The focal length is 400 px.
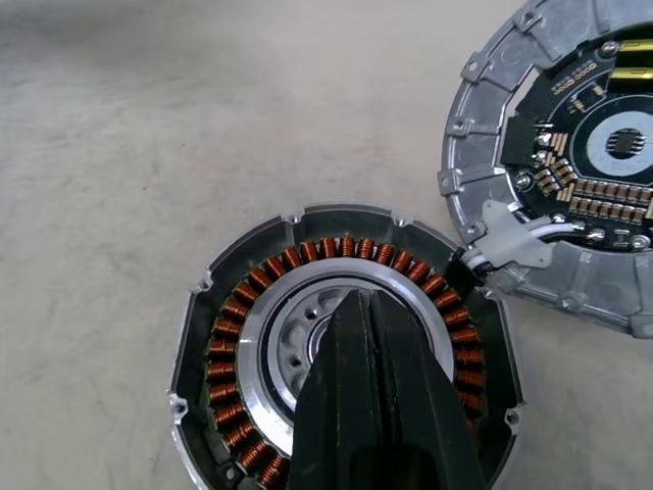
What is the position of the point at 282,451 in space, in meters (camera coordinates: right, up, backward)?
(-0.009, -0.049, -0.094)

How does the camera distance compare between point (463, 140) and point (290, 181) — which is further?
point (290, 181)

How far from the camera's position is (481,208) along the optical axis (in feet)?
0.363

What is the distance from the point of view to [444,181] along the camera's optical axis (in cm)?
11.5

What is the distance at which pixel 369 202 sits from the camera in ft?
0.500

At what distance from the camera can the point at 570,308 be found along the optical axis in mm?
96

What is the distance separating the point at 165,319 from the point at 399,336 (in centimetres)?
8.4

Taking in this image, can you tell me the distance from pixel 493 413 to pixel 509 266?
38 mm

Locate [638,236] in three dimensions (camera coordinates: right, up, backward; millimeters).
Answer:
(73, 2, -92)

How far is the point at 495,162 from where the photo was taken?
0.359 feet

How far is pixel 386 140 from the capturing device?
0.558 ft

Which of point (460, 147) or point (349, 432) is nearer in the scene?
point (349, 432)

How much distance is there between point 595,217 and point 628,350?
0.173ft

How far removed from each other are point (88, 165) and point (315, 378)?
143mm

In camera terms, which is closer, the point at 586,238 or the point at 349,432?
the point at 349,432

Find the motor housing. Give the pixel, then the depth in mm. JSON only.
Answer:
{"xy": [230, 337], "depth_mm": 107}

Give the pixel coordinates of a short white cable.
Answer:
(554, 230)

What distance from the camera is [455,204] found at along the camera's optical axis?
4.49 inches

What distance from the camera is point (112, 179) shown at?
0.524 ft
